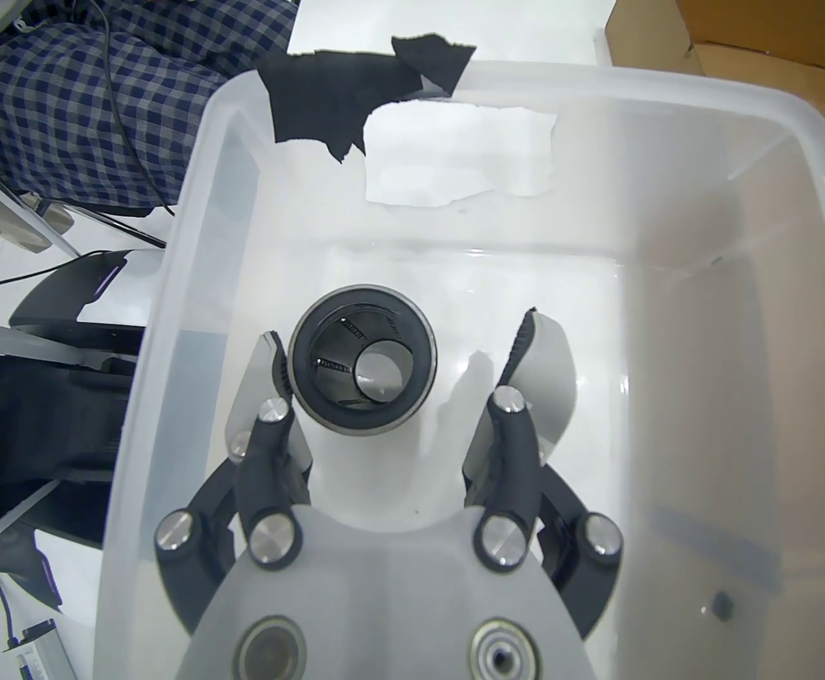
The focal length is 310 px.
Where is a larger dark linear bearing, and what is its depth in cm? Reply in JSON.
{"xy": [365, 326], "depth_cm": 12.6}
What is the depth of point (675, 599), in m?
0.109
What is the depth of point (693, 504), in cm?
10.9
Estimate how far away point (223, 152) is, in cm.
9.8
